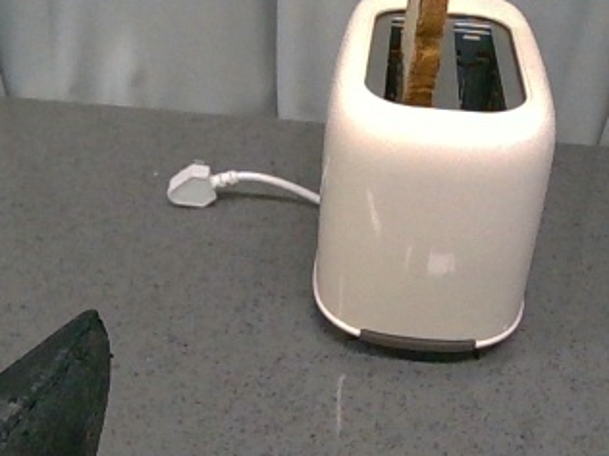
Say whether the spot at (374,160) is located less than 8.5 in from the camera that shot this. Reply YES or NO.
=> NO
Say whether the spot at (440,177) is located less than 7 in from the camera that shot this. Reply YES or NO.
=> NO
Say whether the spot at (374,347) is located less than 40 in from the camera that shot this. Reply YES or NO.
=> YES
